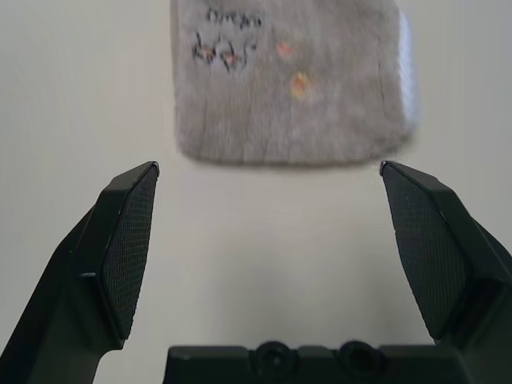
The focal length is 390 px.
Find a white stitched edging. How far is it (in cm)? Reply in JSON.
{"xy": [405, 56], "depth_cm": 26.1}
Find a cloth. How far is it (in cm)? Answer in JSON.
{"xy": [292, 58], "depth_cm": 26.1}
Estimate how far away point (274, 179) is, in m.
0.257
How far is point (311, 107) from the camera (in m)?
0.259
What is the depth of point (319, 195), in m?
0.253
